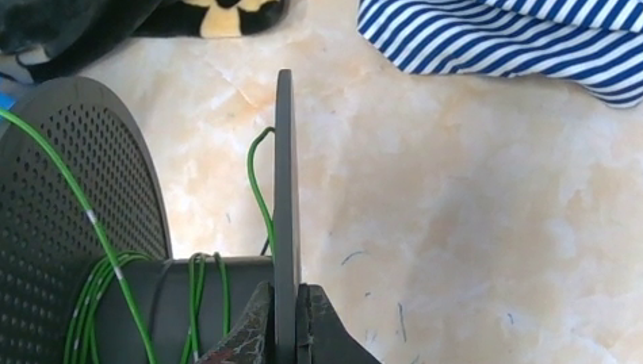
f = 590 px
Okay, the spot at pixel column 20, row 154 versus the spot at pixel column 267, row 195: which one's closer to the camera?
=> The spot at pixel column 20, row 154
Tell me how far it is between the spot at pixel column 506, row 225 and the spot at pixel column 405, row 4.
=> 15.8 centimeters
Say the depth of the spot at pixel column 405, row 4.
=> 39.3 centimeters
